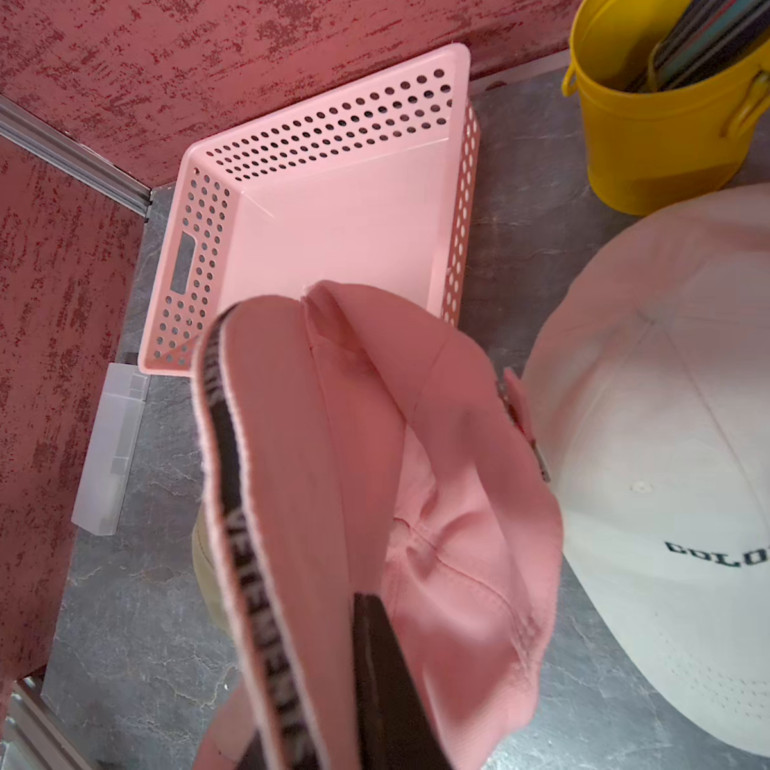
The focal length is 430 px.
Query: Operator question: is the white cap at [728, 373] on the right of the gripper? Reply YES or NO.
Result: YES
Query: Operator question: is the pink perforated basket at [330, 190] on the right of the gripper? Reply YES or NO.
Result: NO
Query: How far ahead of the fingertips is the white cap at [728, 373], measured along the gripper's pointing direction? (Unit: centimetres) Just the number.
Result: 9.5
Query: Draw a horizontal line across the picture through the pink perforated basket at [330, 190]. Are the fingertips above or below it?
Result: below
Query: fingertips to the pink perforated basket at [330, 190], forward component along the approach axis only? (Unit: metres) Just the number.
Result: 0.441
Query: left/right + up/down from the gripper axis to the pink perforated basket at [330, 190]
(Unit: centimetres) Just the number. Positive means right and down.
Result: (-1.2, -4.7)
